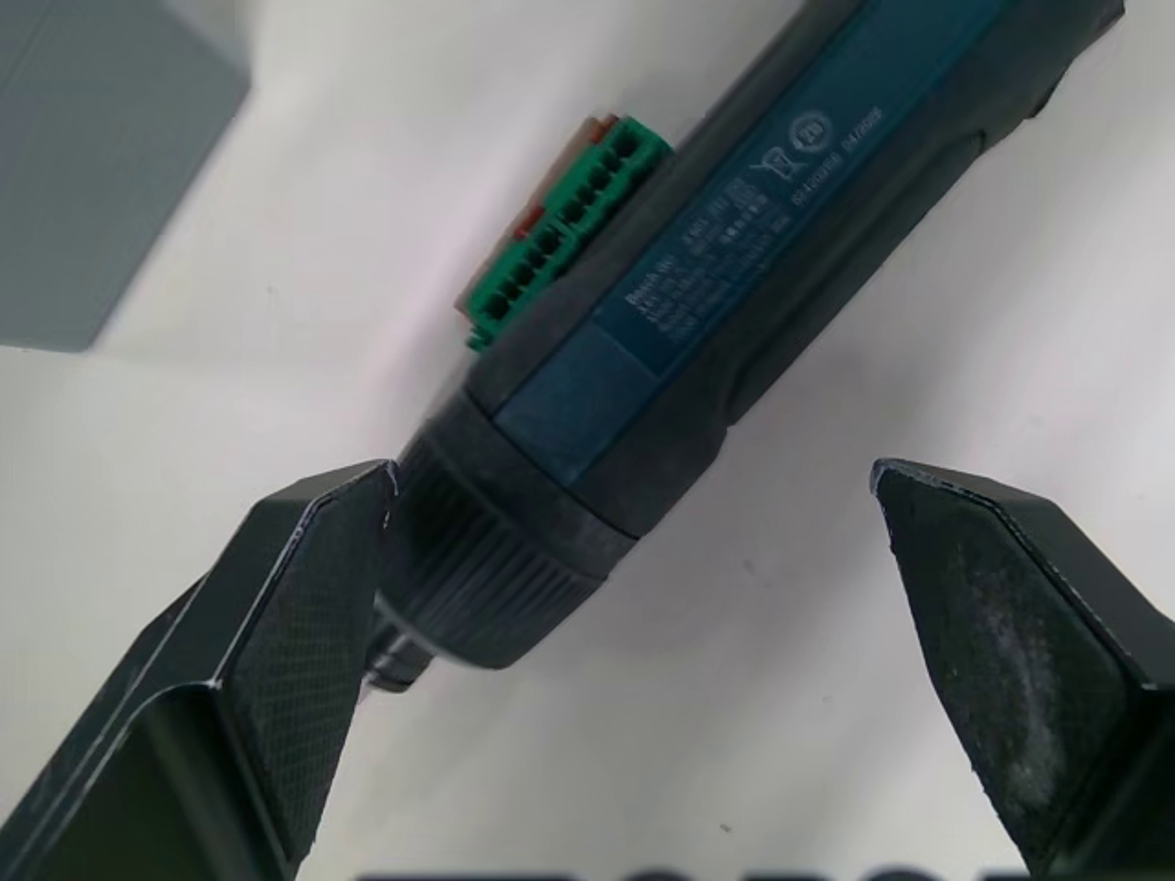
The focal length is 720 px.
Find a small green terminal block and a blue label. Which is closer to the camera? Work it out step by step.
Small green terminal block: at (617, 164), depth ~ 12.5 cm
Blue label: at (891, 55), depth ~ 10.0 cm
Depths: 10.0 < 12.5
Closer: blue label
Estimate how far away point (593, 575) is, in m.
0.109
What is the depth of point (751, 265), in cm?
10.1
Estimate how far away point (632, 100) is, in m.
0.137
